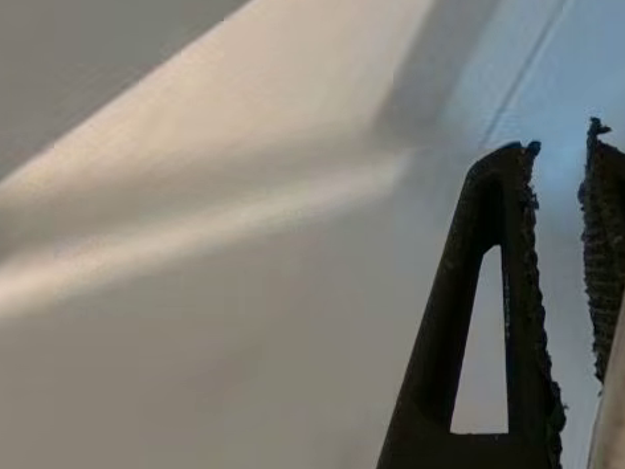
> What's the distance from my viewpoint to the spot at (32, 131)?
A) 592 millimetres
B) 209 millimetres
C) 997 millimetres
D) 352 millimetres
D) 352 millimetres
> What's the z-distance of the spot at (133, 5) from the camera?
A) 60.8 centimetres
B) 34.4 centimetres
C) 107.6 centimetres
B) 34.4 centimetres
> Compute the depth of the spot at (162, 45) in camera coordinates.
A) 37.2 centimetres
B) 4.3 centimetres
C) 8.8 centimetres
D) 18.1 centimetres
A) 37.2 centimetres
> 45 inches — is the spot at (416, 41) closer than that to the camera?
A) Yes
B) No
A) Yes
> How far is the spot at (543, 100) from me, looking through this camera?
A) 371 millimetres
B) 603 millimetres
B) 603 millimetres
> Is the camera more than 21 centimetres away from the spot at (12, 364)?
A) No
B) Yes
B) Yes
